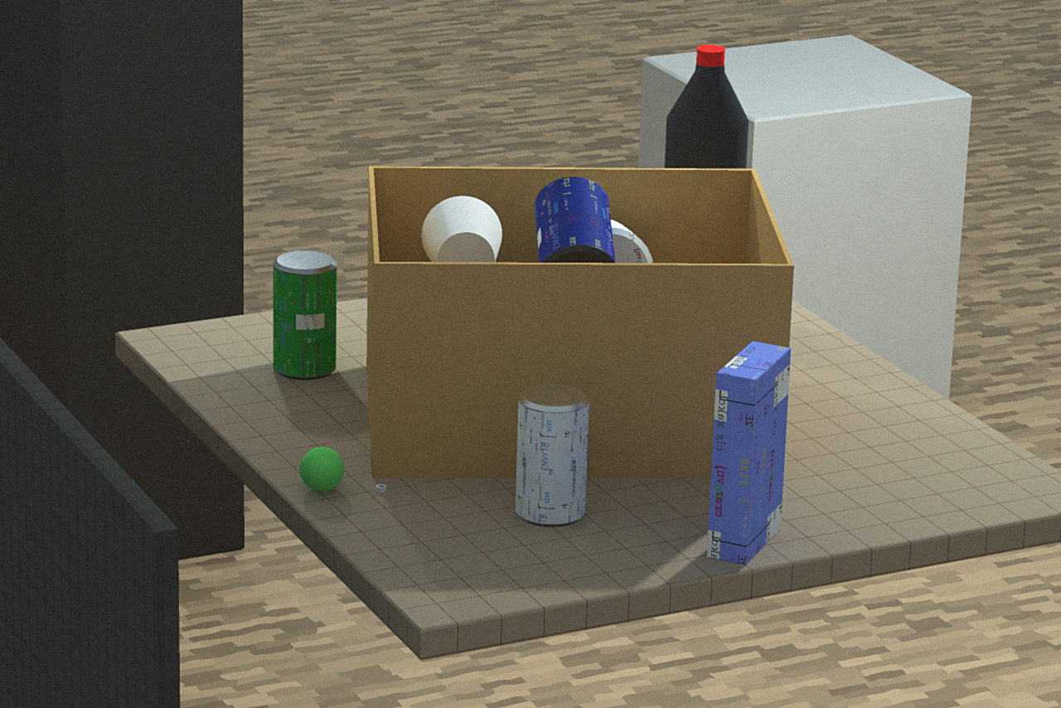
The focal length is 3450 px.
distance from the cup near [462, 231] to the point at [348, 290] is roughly 2.68 meters
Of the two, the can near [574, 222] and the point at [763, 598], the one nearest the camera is the can near [574, 222].
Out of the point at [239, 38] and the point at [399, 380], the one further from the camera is the point at [239, 38].
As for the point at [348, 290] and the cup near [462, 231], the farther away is the point at [348, 290].
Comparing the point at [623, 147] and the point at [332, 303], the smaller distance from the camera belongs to the point at [332, 303].
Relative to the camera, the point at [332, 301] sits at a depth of 3.57 meters.
